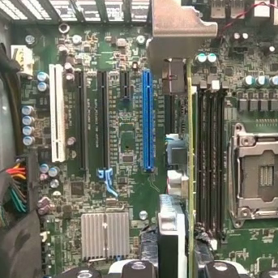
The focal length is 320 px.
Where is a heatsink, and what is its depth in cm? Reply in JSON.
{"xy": [105, 235], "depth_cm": 30.1}
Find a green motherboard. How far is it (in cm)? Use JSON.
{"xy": [118, 148], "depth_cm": 30.1}
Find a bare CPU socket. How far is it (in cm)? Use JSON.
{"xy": [265, 173], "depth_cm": 31.2}
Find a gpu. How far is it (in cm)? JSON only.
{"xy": [173, 245], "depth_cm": 12.7}
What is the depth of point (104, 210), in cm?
30.3
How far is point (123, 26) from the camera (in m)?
0.294
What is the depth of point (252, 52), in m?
0.304
